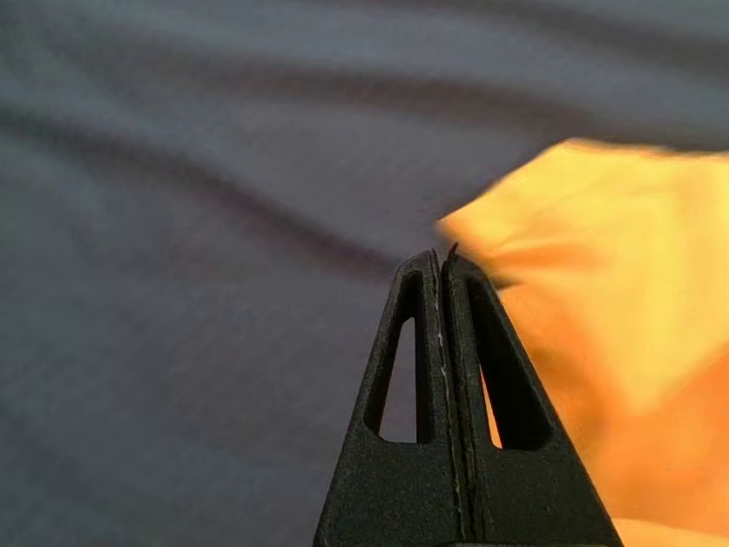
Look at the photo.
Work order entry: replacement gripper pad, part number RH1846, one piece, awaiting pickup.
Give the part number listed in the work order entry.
RH1846
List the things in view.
Gripper fingers, dark grey-blue cloth, orange-yellow fabric-like piece
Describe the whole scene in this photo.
A black two-fingered gripper points into the view from the bottom, with its fingertips together. Behind it is a wrinkled dark blue-grey cloth, and a bright orange-yellow piece of what looks like fabric lies on the right. The background is somewhat blurry.
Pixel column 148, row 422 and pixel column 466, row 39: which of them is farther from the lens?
pixel column 466, row 39
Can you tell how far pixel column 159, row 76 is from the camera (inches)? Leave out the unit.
9.2
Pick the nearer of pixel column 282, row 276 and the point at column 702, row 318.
point at column 702, row 318
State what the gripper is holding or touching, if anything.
Nothing clearly held; its fingertips are by the orange material
